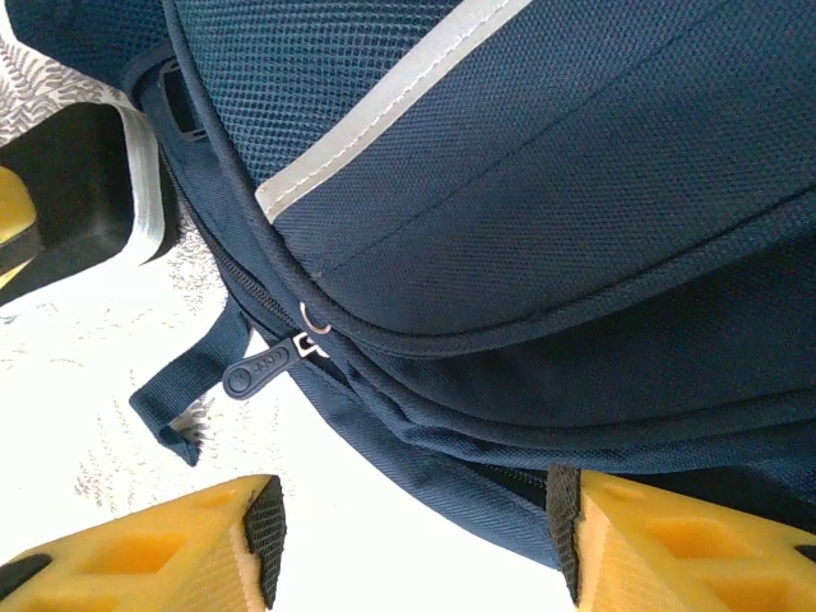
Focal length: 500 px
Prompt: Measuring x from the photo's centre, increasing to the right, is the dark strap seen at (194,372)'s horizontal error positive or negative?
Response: Negative

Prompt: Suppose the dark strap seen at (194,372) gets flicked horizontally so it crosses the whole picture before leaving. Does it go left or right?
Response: Right

